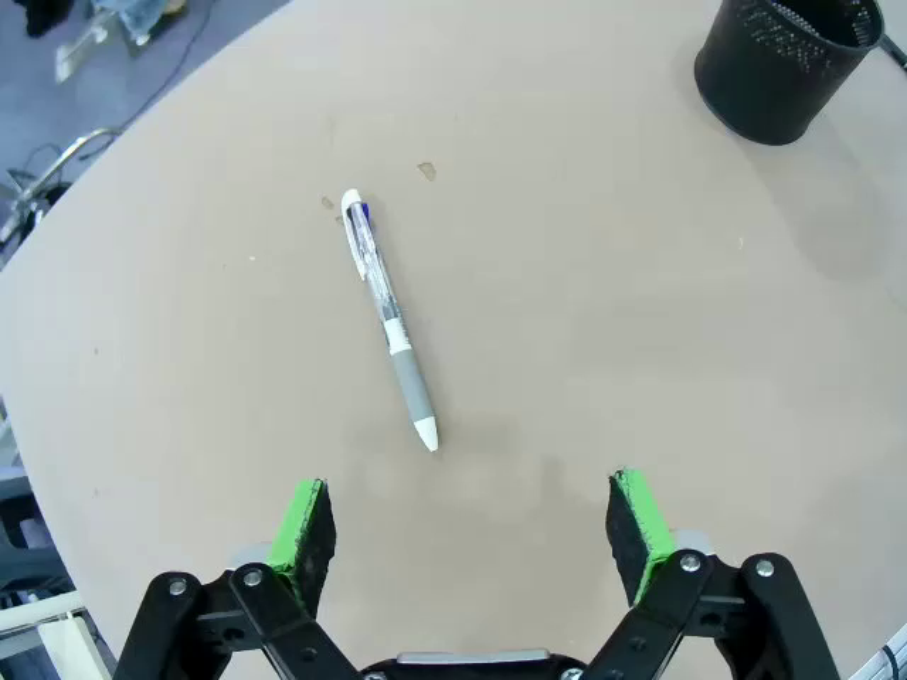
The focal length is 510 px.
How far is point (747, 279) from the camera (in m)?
0.235
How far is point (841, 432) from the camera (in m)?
0.219
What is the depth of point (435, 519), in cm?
24.6
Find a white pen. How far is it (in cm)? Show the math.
Location: (387, 319)
Opposite edges: (347, 192), (431, 450)
Apparent size = √((431 - 347)² + (450 - 192)²) = 271 px
Actual size ≈ 14.2 cm
Distance = focal length × actual size / apparent size = 510 × 14.2 / 271 = 26.7 cm
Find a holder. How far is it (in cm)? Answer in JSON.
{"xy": [782, 64], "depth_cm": 17.4}
